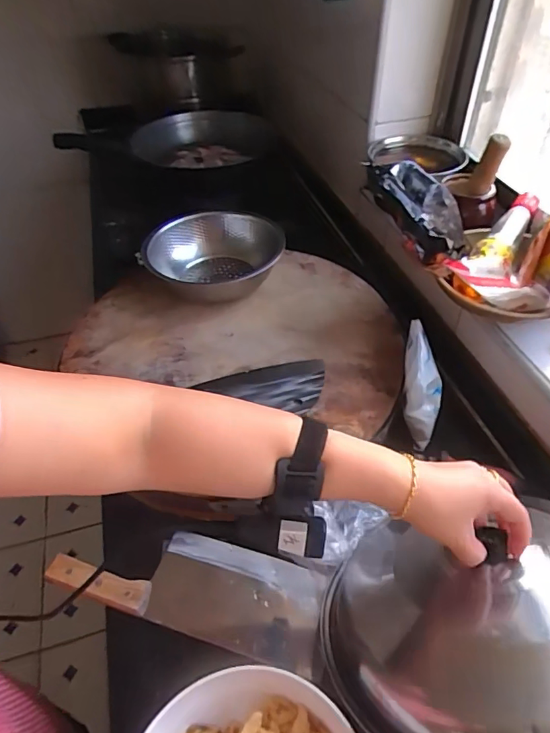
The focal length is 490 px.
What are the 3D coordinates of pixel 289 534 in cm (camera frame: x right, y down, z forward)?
(1.2, 12.8, 37.9)

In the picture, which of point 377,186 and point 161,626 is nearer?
point 161,626

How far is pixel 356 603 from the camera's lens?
1.616ft

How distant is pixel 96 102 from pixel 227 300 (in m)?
1.04

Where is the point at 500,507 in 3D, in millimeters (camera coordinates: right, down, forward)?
(179, 112, 391)

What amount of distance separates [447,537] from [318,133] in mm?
1082

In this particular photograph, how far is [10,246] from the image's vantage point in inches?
71.95

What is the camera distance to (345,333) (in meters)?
0.73

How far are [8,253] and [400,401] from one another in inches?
67.76

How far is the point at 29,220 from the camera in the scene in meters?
1.77

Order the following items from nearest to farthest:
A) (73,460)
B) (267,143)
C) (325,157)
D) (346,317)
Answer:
(73,460) → (346,317) → (267,143) → (325,157)

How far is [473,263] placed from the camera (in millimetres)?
613

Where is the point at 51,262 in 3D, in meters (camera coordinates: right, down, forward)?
(-0.838, -0.389, 1.838)

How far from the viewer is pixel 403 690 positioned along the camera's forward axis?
38.5cm

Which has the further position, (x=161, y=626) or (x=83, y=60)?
(x=83, y=60)

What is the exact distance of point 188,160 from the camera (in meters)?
1.11

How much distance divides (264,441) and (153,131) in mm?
990

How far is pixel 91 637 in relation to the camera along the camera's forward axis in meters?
1.28

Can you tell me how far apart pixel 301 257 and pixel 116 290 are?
1.069ft

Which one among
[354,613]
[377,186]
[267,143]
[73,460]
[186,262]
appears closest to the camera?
[73,460]

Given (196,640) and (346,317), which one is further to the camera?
(346,317)

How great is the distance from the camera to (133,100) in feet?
4.48

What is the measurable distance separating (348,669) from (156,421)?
296 mm
